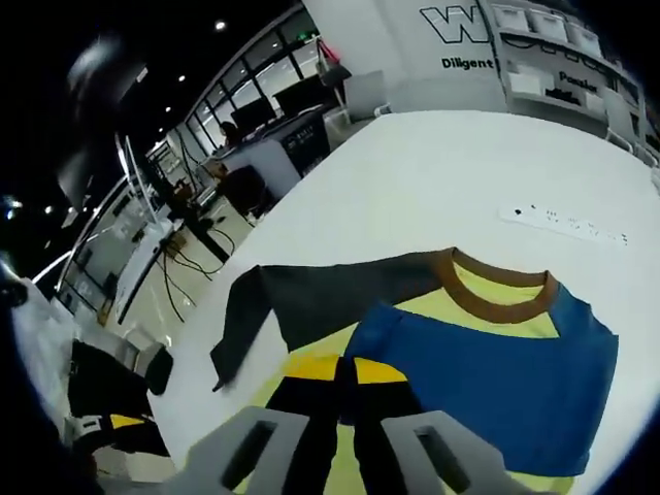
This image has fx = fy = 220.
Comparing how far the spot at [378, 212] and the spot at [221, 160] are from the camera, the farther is the spot at [221, 160].
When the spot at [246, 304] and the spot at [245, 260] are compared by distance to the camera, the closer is the spot at [246, 304].
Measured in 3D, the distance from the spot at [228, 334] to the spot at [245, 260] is 17.2 cm.
